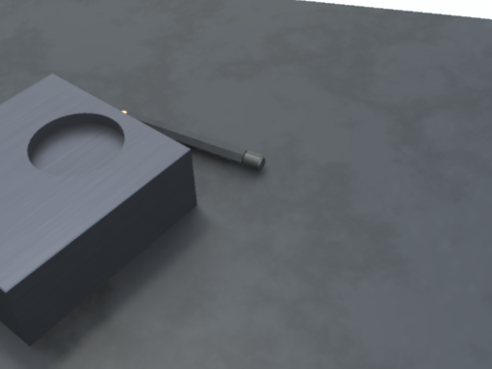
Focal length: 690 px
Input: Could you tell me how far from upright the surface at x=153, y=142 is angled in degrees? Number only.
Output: 90
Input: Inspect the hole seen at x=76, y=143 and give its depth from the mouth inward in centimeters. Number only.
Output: 0.7
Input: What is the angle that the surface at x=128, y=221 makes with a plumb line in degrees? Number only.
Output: 0
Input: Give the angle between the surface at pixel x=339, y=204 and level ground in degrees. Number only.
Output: 0
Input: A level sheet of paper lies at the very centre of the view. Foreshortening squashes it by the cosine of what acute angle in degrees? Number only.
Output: 46
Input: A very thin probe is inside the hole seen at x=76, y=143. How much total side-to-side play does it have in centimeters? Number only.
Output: 4.8
